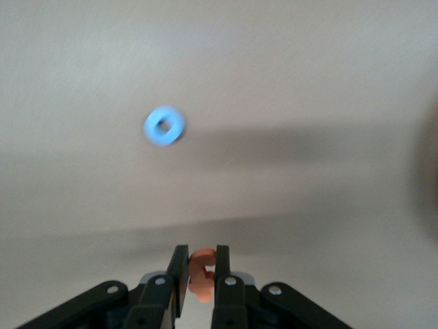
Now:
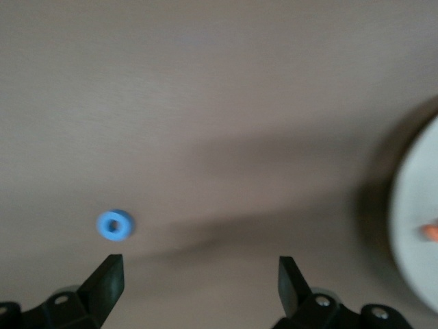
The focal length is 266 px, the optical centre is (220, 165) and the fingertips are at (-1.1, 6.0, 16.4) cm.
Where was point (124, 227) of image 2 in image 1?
[174, 127]
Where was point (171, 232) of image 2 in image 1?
[220, 139]
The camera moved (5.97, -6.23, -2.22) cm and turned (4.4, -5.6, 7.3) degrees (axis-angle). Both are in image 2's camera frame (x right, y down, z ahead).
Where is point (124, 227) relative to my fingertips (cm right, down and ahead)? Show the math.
Same point in image 1: (174, 127)
Lens distortion: small
Without the rotation = (174, 127) rotated by (-4.4, 5.6, -7.3) degrees = (198, 152)
Shift in y = 152 - 227 = -75 px
Pixels from centre = 152 - 165 = -13 px
Depth = (focal length × move down - pixels from centre × move ahead) / shift = (266 × (-6.23) - (-13) × (-2.22)) / (-75) = (-1657.18 - 28.86) / (-75) = -1686.04 / (-75) = 22.5 cm
Right of the camera = (x - centre x) × depth / focal length = (124 - 220) × 22.5 / 266 = -8.1 cm
Down from the camera = (y - centre y) × depth / focal length = (227 - 165) × 22.5 / 266 = 5.2 cm
Offset = (right, down, depth) - fingertips = (-8.1, 5.2, 22.5) - (-1.1, 6.0, 16.4) = (-7.0, -0.8, 6.1) cm
If I closed now, would that point be between the fingertips? no
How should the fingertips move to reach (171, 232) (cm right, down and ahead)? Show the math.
Same point in image 1: (220, 139)
Lens distortion: small
Without the rotation = (220, 139) rotated by (-4.4, 5.6, -7.3) degrees = (244, 158)
Shift in y = 158 - 232 = -74 px
Pixels from centre = 158 - 165 = -7 px
Depth = (focal length × move down - pixels from centre × move ahead) / shift = (266 × (-6.23) - (-7) × (-2.22)) / (-74) = (-1657.18 - 15.54) / (-74) = -1672.72 / (-74) = 22.6 cm
Right of the camera = (x - centre x) × depth / focal length = (171 - 220) × 22.6 / 266 = -4.2 cm
Down from the camera = (y - centre y) × depth / focal length = (232 - 165) × 22.6 / 266 = 5.7 cm
Offset = (right, down, depth) - fingertips = (-4.2, 5.7, 22.6) - (-1.1, 6.0, 16.4) = (-3.1, -0.3, 6.2) cm
If I closed now, would that point be between the fingertips? no
